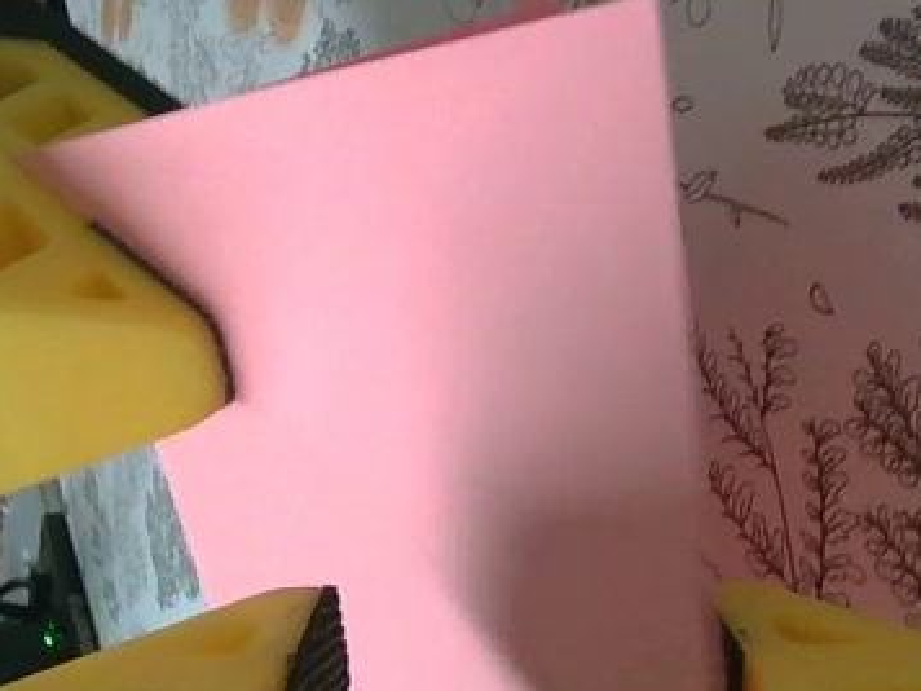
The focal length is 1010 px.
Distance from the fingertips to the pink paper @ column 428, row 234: 0.038 m.
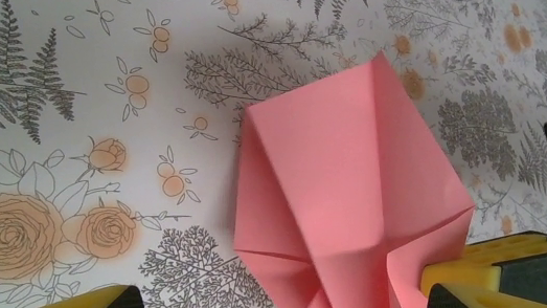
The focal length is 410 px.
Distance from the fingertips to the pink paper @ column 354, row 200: 0.122 m.
